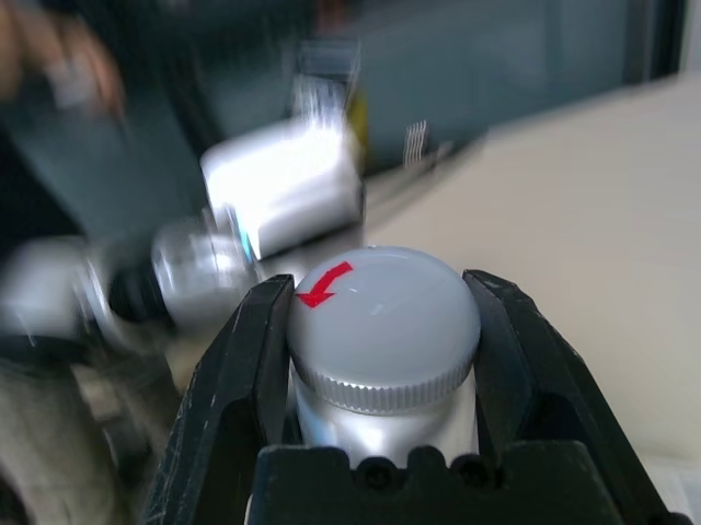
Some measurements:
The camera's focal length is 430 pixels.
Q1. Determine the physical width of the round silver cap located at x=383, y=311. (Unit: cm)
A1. 4.7

